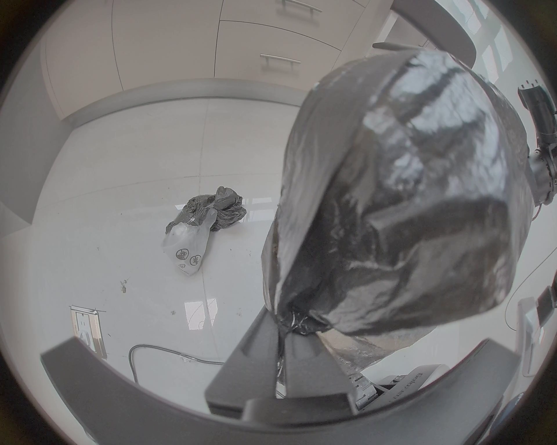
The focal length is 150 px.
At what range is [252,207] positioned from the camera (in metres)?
0.37

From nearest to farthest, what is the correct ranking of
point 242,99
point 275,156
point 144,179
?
point 144,179 < point 275,156 < point 242,99

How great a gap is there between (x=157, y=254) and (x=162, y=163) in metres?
0.26

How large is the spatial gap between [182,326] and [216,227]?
221 mm

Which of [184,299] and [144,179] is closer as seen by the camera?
[184,299]

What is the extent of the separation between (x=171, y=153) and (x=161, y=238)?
0.26m

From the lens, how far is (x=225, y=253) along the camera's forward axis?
0.31 metres

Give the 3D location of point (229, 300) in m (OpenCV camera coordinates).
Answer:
(-0.102, 0.158, 0.278)

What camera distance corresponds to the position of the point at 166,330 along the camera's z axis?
216mm

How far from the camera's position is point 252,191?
38.6 cm

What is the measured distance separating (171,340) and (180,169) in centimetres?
41.0

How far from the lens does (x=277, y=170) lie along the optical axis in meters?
0.44

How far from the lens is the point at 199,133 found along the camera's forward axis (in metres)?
0.41

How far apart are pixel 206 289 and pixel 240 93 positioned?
755mm

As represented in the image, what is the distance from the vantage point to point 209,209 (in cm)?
26.6

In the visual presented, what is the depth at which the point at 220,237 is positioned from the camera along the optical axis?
32.1 centimetres

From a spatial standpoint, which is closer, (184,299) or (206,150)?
(184,299)

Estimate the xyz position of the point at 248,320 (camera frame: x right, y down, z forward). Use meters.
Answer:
(-0.063, 0.202, 0.272)

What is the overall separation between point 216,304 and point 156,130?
0.57 meters

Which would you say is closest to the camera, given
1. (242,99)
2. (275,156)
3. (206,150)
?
(206,150)

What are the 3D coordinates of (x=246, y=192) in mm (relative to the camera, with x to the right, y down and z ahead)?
(-84, -80, 382)

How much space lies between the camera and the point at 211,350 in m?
0.23

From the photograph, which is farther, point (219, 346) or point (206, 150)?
point (206, 150)
